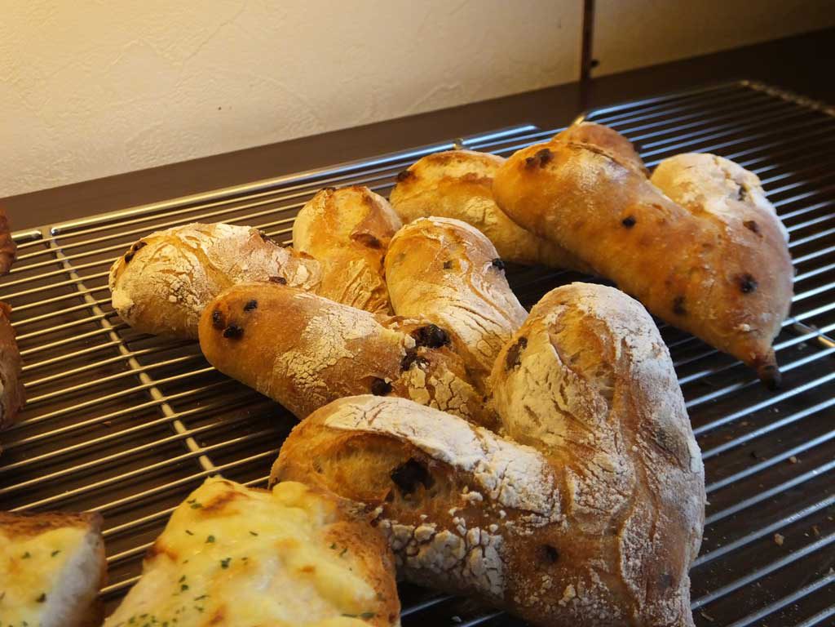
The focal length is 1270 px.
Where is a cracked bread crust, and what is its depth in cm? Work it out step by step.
Pixel: (329, 351)
Endpoints: (202, 321), (480, 393)
Size in the image = √((480 - 202)² + (393 - 321)²) = 287 px
Physical size ≈ 10.2 cm
Distance from the camera = focal length · physical size / size in the image = 1270 · 10.2 / 287 = 45.1 cm
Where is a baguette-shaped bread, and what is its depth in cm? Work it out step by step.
Pixel: (656, 245)
Endpoints: (509, 160), (781, 320)
Size in the image = √((781 - 509)² + (320 - 160)²) = 316 px
Physical size ≈ 12.9 cm
Distance from the camera = focal length · physical size / size in the image = 1270 · 12.9 / 316 = 51.8 cm
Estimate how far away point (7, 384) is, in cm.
45.4
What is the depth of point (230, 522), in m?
0.368
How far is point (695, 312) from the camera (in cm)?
50.1
